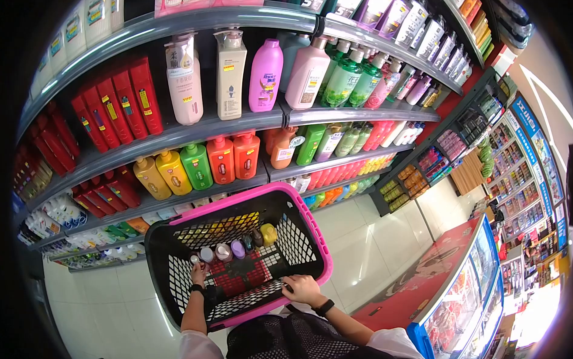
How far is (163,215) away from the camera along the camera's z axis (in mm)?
740

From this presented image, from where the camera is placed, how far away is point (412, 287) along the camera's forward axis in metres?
0.985

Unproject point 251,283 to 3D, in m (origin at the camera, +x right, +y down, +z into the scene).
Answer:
(-0.192, 0.540, 0.860)

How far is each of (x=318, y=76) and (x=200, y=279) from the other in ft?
2.438

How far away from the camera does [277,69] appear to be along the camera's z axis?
386 mm

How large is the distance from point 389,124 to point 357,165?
1.243 ft

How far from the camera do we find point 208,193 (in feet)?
2.356

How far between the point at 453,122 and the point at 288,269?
146.6 centimetres

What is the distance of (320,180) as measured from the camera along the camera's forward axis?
111.3cm

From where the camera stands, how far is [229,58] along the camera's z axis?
30.3 centimetres

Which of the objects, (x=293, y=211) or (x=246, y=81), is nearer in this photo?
(x=246, y=81)

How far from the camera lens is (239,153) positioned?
60.0cm

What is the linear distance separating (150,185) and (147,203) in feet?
0.483

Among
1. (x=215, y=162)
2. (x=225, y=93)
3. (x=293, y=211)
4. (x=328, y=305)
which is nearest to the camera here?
(x=225, y=93)

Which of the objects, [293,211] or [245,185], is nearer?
[293,211]

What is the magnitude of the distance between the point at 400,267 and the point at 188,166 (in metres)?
1.938

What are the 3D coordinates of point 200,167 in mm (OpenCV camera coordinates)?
(-284, -41, 572)

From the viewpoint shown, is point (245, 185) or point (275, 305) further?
point (245, 185)

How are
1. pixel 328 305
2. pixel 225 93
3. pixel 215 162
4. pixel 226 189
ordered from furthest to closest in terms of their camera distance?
1. pixel 226 189
2. pixel 215 162
3. pixel 328 305
4. pixel 225 93

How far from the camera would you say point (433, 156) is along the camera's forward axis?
1124 millimetres

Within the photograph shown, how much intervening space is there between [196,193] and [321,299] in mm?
593

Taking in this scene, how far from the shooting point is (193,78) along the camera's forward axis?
31.5cm

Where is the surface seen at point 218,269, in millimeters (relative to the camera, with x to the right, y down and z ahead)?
(-364, 463, 849)
